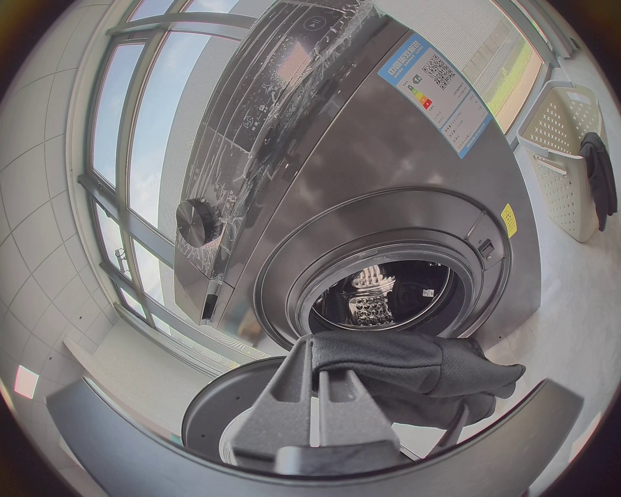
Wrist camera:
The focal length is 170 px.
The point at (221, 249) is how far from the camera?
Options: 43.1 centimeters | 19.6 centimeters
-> 19.6 centimeters
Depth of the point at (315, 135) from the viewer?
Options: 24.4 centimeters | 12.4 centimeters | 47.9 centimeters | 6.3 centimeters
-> 12.4 centimeters
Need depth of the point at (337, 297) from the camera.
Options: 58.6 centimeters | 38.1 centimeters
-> 58.6 centimeters
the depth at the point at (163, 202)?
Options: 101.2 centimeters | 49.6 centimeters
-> 101.2 centimeters
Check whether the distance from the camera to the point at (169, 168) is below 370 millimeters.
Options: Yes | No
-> No
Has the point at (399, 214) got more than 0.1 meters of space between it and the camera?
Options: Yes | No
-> Yes
